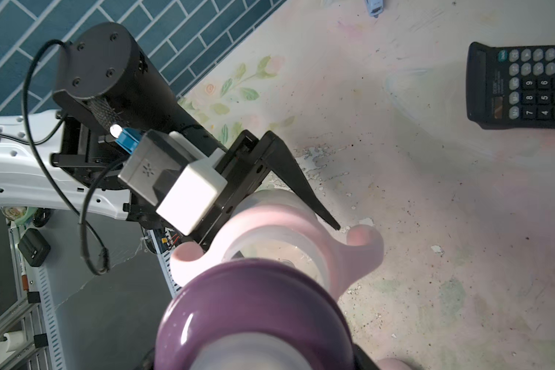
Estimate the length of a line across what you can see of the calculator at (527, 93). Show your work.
Physical size ≈ 11.6 cm
Edges: (527, 46), (527, 127)
Size in the image = 127 - 46 = 81 px
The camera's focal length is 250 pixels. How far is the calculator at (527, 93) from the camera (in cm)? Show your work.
Distance from the camera = focal length * physical size / size in the image = 250 * 11.6 / 81 = 35.8 cm
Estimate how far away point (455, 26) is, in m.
0.424
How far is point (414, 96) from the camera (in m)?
0.425
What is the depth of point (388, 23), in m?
0.466
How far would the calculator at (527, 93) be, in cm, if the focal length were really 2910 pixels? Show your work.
Distance from the camera = focal length * physical size / size in the image = 2910 * 11.6 / 81 = 416.7 cm
